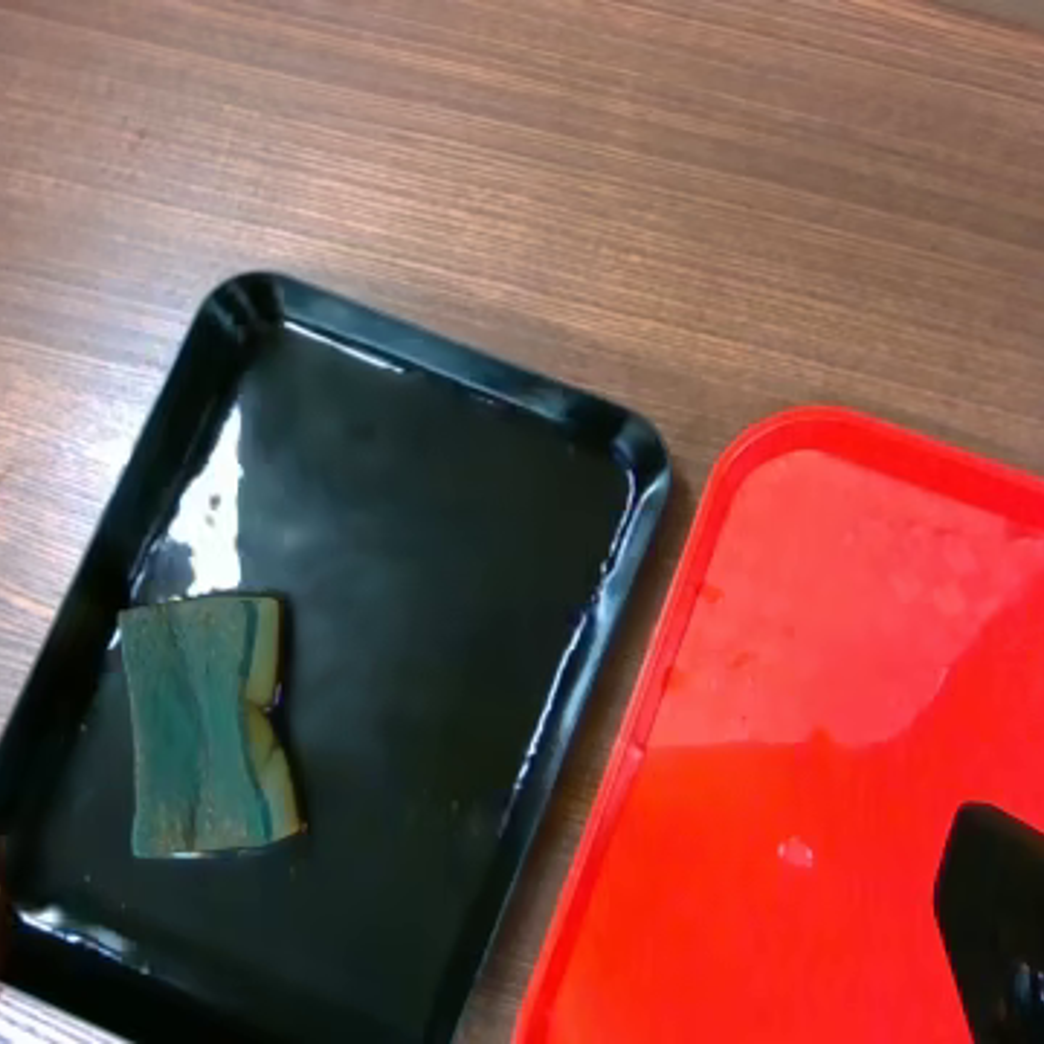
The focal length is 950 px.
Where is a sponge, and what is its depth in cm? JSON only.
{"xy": [213, 729], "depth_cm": 35.6}
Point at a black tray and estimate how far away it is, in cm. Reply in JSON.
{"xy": [416, 494], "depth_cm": 37.6}
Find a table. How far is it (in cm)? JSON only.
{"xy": [511, 949], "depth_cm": 35.1}
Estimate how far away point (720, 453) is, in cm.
37.8
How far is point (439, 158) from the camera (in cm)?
40.0
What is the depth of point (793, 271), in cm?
38.9
